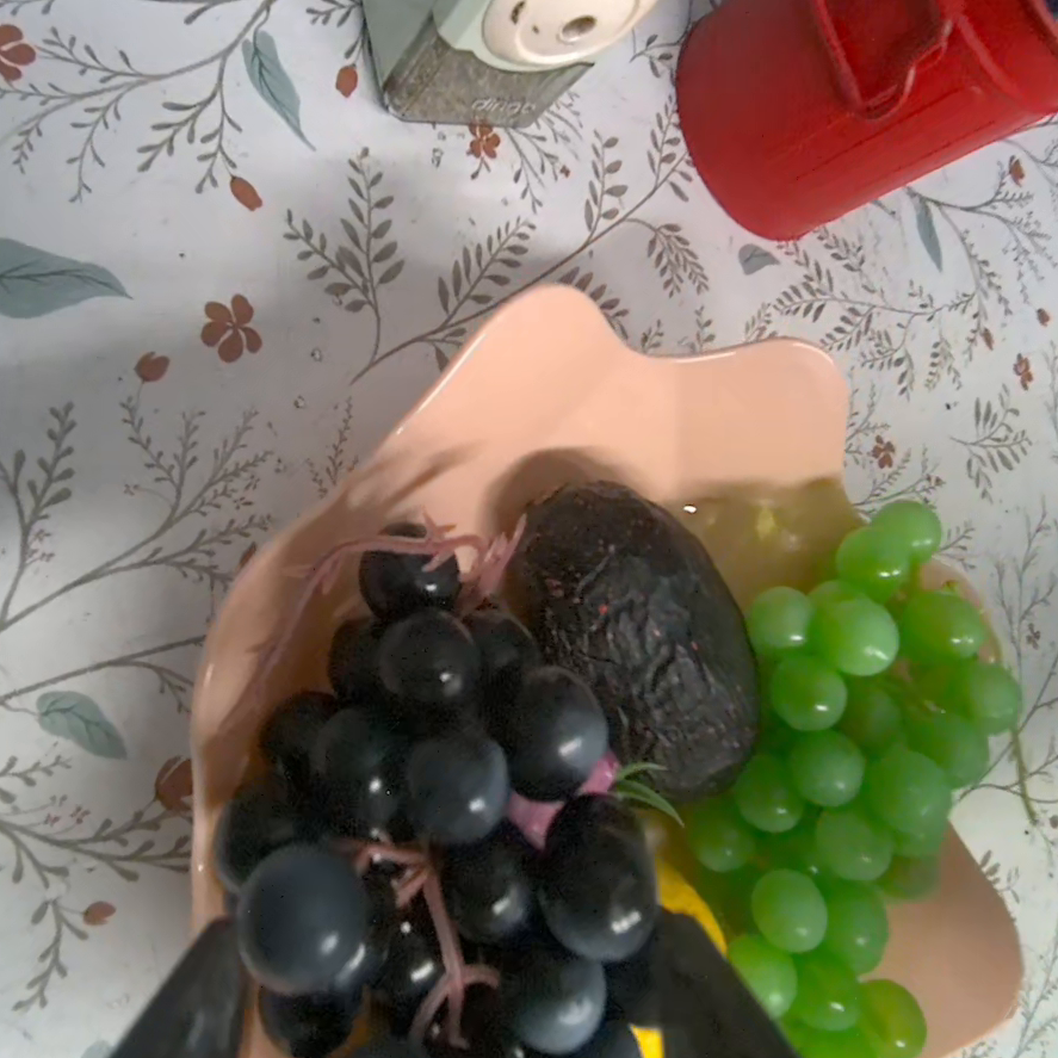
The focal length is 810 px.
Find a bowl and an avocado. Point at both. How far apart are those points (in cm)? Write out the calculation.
Bowl: pixel (552, 406), depth ≈ 20.8 cm
Avocado: pixel (624, 600), depth ≈ 20.0 cm
Offset across the image ≈ 4.9 cm
Depth offset = 20.8 − 20.0 = 0.8 cm
Straight-line distance = √(offset across the image² + depth offset²) = √(4.9² + 0.8²) = 5.0 cm
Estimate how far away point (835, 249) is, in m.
0.346
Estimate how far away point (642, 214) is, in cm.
29.4
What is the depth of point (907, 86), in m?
0.239
